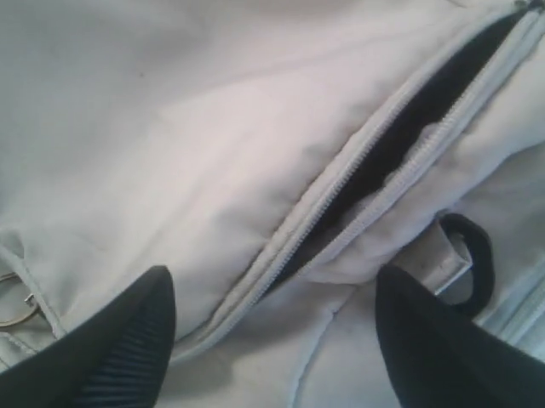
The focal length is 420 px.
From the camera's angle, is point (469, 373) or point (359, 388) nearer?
point (469, 373)

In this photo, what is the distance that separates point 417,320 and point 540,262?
7.6cm

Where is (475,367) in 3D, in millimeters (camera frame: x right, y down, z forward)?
(34, 30, 70)

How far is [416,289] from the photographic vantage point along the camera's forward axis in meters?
0.100

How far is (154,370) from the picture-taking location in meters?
0.102

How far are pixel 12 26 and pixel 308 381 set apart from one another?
0.836 feet

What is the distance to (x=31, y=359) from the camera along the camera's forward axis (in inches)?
2.89

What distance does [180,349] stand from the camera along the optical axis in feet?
0.470

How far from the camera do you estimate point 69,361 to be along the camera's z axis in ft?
0.240

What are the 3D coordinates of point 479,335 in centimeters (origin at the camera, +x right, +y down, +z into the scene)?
(4.0, 2.9, 8.1)

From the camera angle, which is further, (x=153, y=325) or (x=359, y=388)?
(x=359, y=388)

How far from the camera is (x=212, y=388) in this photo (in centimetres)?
15.2

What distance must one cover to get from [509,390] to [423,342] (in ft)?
0.086

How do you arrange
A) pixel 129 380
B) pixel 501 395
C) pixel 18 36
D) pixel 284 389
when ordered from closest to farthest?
pixel 501 395 < pixel 129 380 < pixel 284 389 < pixel 18 36

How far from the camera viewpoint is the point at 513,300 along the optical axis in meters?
0.144

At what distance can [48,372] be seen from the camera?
69 mm

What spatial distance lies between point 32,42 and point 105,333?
23.2cm
